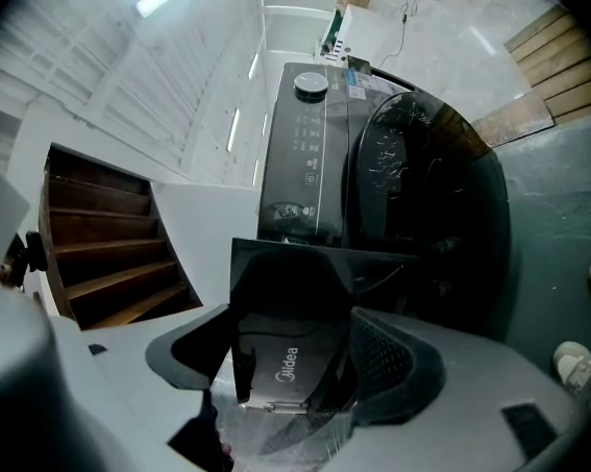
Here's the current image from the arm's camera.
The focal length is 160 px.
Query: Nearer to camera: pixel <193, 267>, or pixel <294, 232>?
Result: pixel <294, 232>
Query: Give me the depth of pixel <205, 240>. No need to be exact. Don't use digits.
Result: five feet
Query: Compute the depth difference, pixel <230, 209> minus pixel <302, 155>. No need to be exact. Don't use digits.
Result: five feet
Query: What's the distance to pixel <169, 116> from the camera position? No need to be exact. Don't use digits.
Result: five feet
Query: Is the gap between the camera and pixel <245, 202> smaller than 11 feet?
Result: yep
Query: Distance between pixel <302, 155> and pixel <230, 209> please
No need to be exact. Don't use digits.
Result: five feet
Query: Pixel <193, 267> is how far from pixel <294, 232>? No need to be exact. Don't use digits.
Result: six feet
